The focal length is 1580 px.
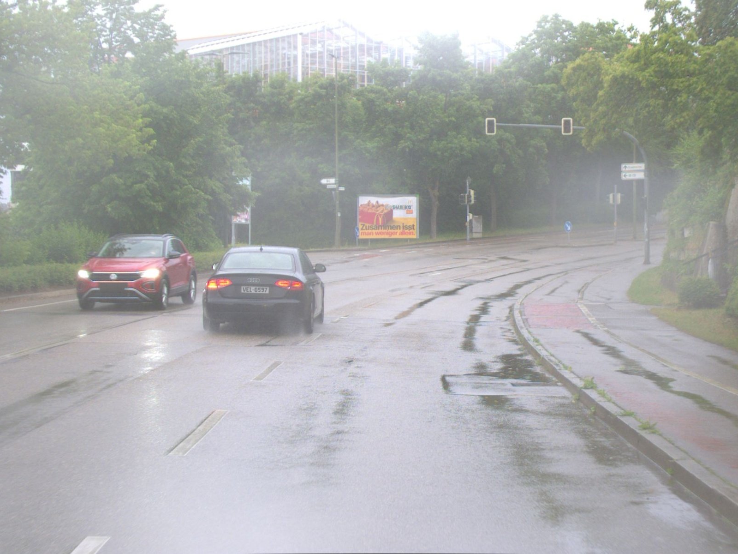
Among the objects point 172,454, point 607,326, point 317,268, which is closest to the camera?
point 172,454

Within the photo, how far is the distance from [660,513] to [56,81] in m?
33.0

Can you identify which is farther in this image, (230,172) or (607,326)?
(230,172)

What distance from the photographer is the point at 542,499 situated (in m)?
9.33

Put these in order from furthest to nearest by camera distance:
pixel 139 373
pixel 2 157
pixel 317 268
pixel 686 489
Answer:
pixel 2 157 > pixel 317 268 > pixel 139 373 > pixel 686 489

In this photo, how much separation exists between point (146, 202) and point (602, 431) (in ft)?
120

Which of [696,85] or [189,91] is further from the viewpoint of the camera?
[189,91]

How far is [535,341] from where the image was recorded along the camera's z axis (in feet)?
79.4

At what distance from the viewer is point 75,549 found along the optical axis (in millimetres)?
7738

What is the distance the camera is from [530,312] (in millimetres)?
31062

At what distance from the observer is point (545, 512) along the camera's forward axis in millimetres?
8913

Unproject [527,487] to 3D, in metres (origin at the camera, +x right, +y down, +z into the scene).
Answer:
(1.00, 1.31, 9.94)

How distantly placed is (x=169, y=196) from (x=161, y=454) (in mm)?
38951

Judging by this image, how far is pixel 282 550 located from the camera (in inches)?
309

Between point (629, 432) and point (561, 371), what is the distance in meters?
5.89

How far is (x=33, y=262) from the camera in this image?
3992 cm

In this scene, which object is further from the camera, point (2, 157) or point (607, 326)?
point (2, 157)

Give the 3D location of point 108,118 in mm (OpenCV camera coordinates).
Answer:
(-6186, -3738, 37557)

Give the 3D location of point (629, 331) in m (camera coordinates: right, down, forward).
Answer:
(4.09, 0.85, 24.78)

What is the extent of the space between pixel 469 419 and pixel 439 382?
3.35 meters

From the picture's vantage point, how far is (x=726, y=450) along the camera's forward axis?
10.8 m

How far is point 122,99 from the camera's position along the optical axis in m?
41.3

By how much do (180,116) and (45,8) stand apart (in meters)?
12.5
